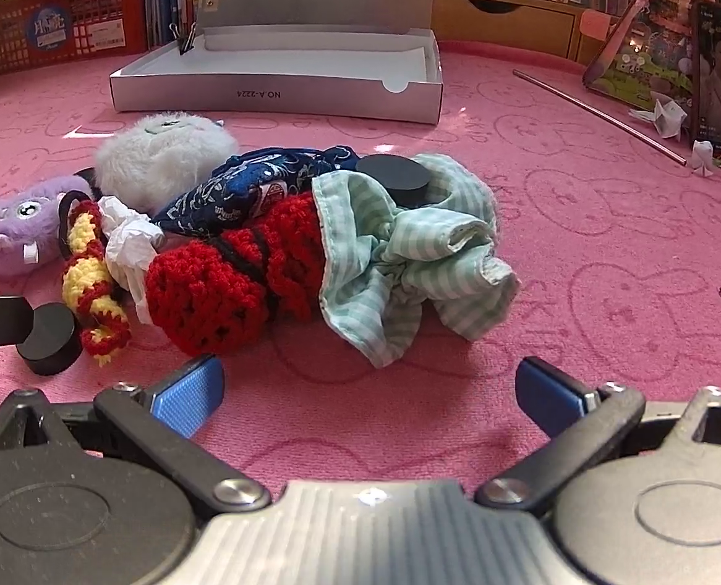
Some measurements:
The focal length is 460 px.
**Tell which is farther away: the white plush at (163,155) or the purple plush at (18,226).**
white plush

**Tell which is farther away: the spot at pixel (464,71) or the blue patterned pouch at (250,195).**
spot at pixel (464,71)

**Tell which is farther away: the open silver box at (281,93) or the green striped cloth at (417,251).**
open silver box

**Tell which is farther away: the yellow-red crochet strip at (92,278) or the metal rod at (597,112).**
metal rod

**Tell which is farther away: the spot at pixel (427,431) or the spot at pixel (718,292).**
spot at pixel (718,292)

**Tell which is farther away: the spot at pixel (166,3) or the spot at pixel (628,59).**
spot at pixel (166,3)

